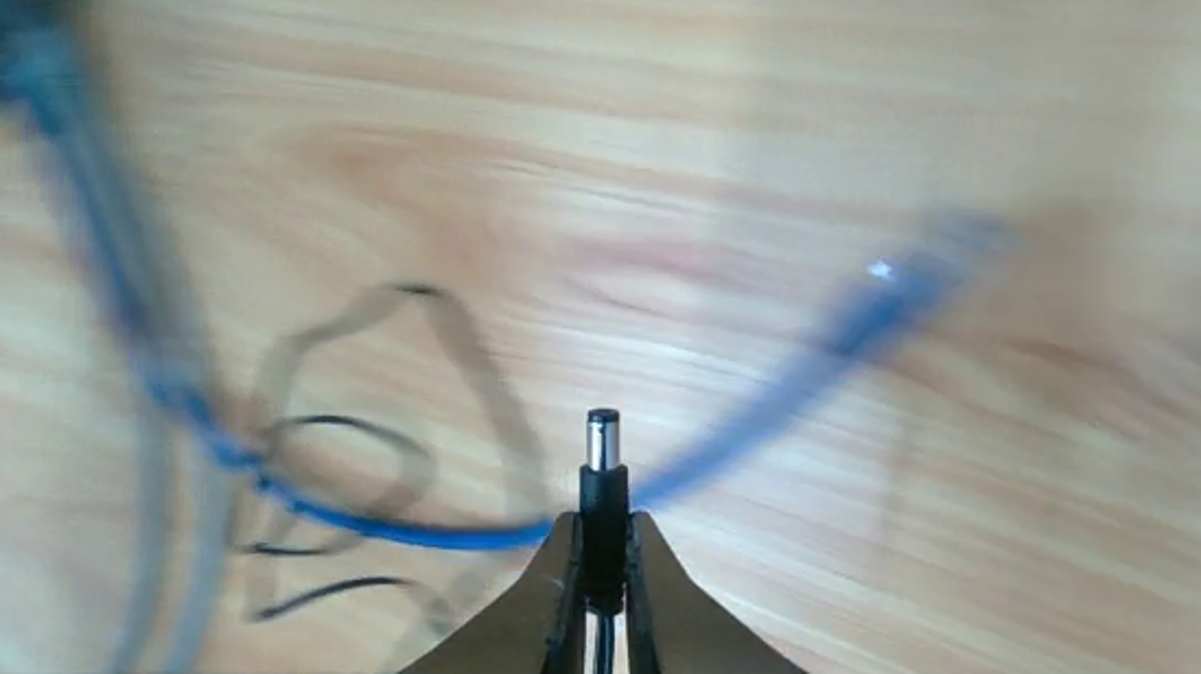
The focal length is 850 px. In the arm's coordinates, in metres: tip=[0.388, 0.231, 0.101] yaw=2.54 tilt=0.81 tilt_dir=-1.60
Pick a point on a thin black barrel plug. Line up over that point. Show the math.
Thin black barrel plug: pixel (602, 480)
Going straight down, the gripper lands at: (774, 445)
Error right in the picture ≈ 0.007 m, after correcting for the viewing angle (in raw pixels, the point is left of the landing spot)
Error up in the picture ≈ 0.016 m, after correcting for the viewing angle (in raw pixels, the point is below the landing spot)
Picture right, in the arm's axes = (cos(yaw), sin(yaw)) = (cos(2.54), sin(2.54)) = (-0.824, 0.566)
Picture up, in the arm's axes = (-sin(yaw), cos(yaw)) = (-0.566, -0.824)
Move = error right · picture right + error up · picture up = 0.007 · (-0.824, 0.566) + 0.016 · (-0.566, -0.824) = (-0.015, -0.009) m
New position = tip + move = (0.388, 0.231) + (-0.015, -0.009) = (0.373, 0.222) m
Length of the move = √((-0.015)² + (-0.009)²) = 0.017 m
Lined up already (within 0.02 m)? 0.017 < 0.02, so yes
